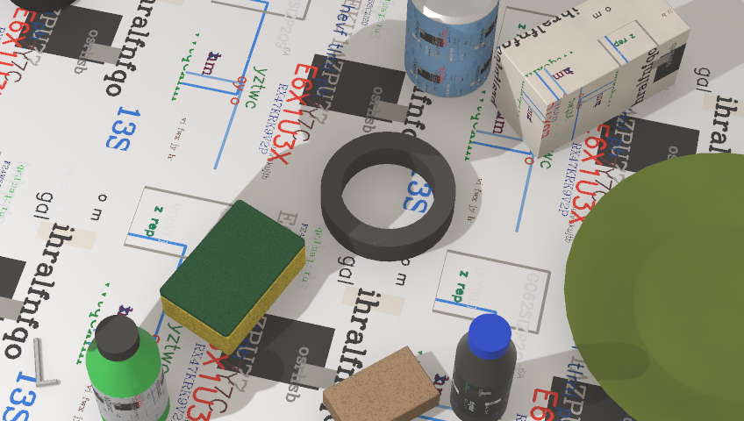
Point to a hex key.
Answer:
(39, 367)

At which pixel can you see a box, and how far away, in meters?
(586, 68), 1.324 meters

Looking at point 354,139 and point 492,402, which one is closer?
point 492,402

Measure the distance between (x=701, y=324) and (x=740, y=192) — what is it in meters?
0.12

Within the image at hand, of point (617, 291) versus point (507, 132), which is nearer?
point (617, 291)

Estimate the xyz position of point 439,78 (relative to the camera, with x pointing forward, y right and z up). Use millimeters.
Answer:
(1376, 56, 109)

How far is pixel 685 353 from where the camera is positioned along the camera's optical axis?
4.197 feet

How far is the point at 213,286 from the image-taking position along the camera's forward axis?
1265mm

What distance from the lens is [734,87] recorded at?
55.67 inches

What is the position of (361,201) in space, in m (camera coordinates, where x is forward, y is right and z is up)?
(1.350, -0.008, 0.007)

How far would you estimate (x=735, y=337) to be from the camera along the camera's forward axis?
4.223 ft

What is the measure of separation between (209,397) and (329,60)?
1.073 ft

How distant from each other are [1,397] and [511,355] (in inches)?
15.28

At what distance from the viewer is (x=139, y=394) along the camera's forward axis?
1.18 metres

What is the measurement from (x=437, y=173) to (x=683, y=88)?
0.24 meters

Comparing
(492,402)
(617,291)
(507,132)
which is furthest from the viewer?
(507,132)

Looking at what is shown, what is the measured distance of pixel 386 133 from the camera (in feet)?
4.45

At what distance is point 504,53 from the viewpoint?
133.2 cm

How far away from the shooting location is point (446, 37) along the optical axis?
4.353ft
